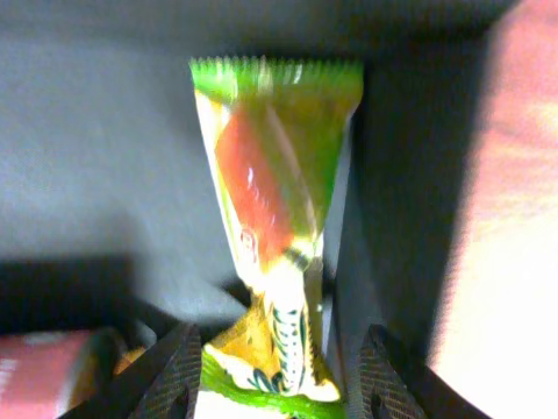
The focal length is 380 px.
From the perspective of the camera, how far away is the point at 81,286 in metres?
0.15

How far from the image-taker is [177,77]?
13.3cm

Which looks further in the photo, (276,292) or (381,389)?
(276,292)

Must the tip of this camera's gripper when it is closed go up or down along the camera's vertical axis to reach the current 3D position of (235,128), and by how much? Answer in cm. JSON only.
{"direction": "up", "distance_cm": 5.8}

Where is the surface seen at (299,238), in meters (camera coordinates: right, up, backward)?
(0.006, -0.008, -0.112)

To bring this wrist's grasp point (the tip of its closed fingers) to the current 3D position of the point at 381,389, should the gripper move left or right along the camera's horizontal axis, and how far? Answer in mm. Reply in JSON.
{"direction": "right", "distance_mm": 22}

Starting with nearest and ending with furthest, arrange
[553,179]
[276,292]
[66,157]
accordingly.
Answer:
[276,292] → [66,157] → [553,179]

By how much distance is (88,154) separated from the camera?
0.449 feet

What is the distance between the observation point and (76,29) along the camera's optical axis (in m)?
0.12

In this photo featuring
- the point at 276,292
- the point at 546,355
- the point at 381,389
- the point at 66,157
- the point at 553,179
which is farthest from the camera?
the point at 546,355

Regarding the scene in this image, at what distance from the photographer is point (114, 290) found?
5.98 inches

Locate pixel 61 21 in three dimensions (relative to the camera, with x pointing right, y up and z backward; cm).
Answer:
(-6.9, 5.9, -11.7)

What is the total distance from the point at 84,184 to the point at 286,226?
0.08 m

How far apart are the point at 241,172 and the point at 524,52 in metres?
0.12

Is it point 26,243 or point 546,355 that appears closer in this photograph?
point 26,243

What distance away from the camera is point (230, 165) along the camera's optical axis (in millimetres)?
114

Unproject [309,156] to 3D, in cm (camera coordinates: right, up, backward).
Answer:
(0.9, 1.6, -11.3)

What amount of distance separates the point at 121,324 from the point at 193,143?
8.1 centimetres

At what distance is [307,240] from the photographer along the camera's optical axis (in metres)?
0.11

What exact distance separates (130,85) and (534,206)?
172 mm

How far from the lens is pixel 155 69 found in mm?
132

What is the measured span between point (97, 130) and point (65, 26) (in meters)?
0.03

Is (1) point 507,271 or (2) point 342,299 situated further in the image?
(1) point 507,271

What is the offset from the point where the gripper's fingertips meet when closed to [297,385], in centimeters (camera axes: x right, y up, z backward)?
(0.7, -2.3, -2.6)

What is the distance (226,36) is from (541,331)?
0.20 meters

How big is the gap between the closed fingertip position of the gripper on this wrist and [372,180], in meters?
0.06

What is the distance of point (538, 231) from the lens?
16.7 cm
